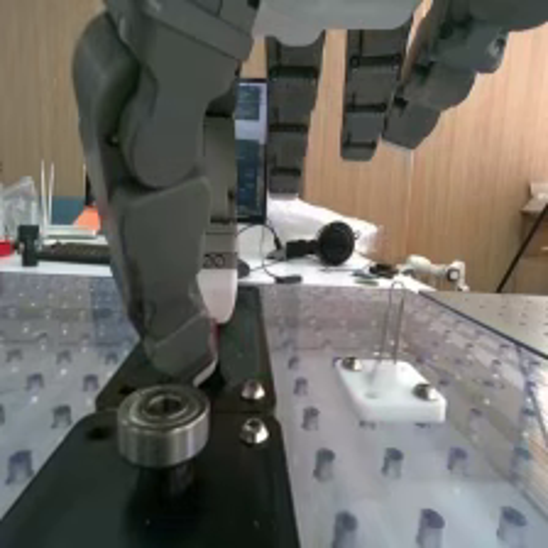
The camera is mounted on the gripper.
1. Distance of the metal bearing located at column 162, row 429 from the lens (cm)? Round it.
8
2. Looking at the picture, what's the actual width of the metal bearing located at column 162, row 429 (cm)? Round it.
2
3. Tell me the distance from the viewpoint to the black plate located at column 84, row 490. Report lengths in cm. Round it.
8
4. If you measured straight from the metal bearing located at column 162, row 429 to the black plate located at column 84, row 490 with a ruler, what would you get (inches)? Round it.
1
